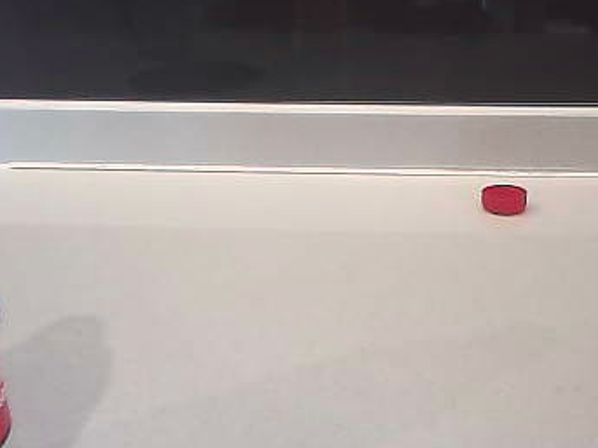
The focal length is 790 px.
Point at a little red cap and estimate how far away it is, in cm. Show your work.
Location: (504, 199)
Edge pixels: (482, 200), (525, 200)
Apparent size = 525 − 482 = 43 px
Physical size ≈ 3.2 cm
Distance from the camera = focal length × physical size ÷ apparent size = 790 × 3.2 ÷ 43 = 58.8 cm
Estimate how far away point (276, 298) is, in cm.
44.8
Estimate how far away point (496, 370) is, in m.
0.377
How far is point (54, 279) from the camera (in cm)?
47.4
